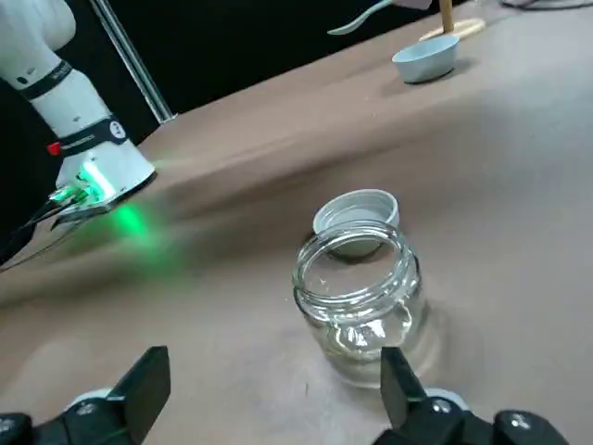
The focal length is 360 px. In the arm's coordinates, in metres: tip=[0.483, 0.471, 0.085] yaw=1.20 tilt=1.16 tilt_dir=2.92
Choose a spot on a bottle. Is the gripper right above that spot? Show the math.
Bottle: at (360, 297)
Where the gripper would land: below the image
Gap right in the image ≈ 0.035 m
Gap up in the image ≈ 0.070 m
Image right, in the arm's axes = (cos(yaw), sin(yaw)) = (cos(1.20), sin(1.20)) = (0.362, 0.932)
Image up, in the arm's axes = (-sin(yaw), cos(yaw)) = (-0.932, 0.362)
Move = gap right × image right + gap up × image up = 0.035 × (0.362, 0.932) + 0.070 × (-0.932, 0.362) = (-0.053, 0.058) m
Goal = tip + move = (0.483, 0.471) + (-0.053, 0.058) = (0.430, 0.529) m
Length of the move = √((-0.053)² + 0.058²) = 0.079 m
Lined up (within 0.02 m)? 0.079 ≥ 0.02, so no
